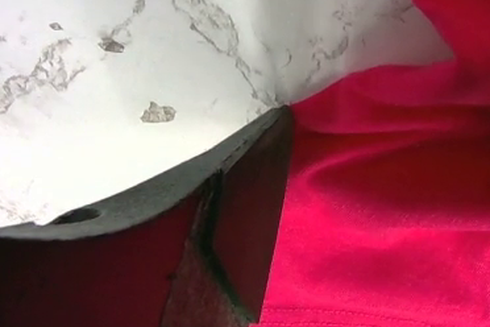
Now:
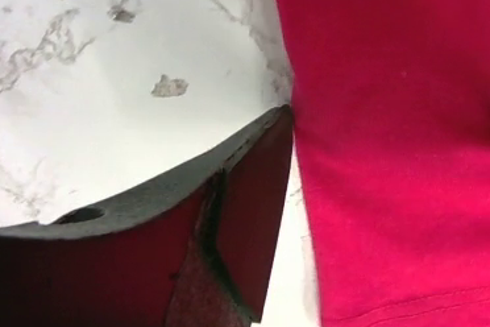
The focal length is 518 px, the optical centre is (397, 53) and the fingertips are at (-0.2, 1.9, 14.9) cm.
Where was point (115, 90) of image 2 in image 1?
[105, 115]
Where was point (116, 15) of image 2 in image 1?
[106, 45]
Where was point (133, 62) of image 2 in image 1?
[123, 90]
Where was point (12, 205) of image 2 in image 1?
[6, 220]
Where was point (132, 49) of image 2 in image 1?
[122, 77]
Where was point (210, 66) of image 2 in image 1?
[197, 95]
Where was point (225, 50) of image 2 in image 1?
[212, 80]
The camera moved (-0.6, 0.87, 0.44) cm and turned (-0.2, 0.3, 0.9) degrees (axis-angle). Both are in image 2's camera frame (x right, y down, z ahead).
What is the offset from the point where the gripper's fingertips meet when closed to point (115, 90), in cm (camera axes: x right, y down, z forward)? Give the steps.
Same point in image 1: (105, 115)
Lens distortion: small
With the camera's turn undone = (105, 115) rotated by (0.2, -0.3, -0.9) degrees = (103, 118)
Parallax in y = 118 - 90 = 28 px
Pixels from centre = 118 - 53 = 65 px
Depth = (focal length × move down - pixels from centre × move ahead) / parallax = (518 × 0.87 - 65 × 0.44) / 28 = (450.66 - 28.6) / 28 = 422.06 / 28 = 15.1 cm
Right of the camera = (x - centre x) × depth / focal length = (115 - 397) × 15.1 / 518 = -8.2 cm
Down from the camera = (y - centre y) × depth / focal length = (90 - 53) × 15.1 / 518 = 1.1 cm
From the fingertips = (right, down, depth) - fingertips = (-8.2, 1.1, 15.1) - (-0.2, 1.9, 14.9) = (-8.0, -0.8, 0.2) cm
Between the fingers? no
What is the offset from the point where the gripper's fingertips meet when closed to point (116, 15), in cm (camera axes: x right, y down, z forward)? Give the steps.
Same point in image 1: (106, 45)
Lens distortion: small
With the camera's turn undone = (106, 45) rotated by (0.2, -0.3, -0.9) degrees = (102, 48)
Parallax in y = 48 - 15 = 33 px
Pixels from centre = 48 - 53 = -5 px
Depth = (focal length × move down - pixels from centre × move ahead) / parallax = (518 × 0.87 - (-5) × 0.44) / 33 = (450.66 - (-2.2)) / 33 = 452.86 / 33 = 13.7 cm
Right of the camera = (x - centre x) × depth / focal length = (116 - 397) × 13.7 / 518 = -7.4 cm
Down from the camera = (y - centre y) × depth / focal length = (15 - 53) × 13.7 / 518 = -1.0 cm
From the fingertips = (right, down, depth) - fingertips = (-7.4, -1.0, 13.7) - (-0.2, 1.9, 14.9) = (-7.2, -2.9, -1.2) cm
Between the fingers? no
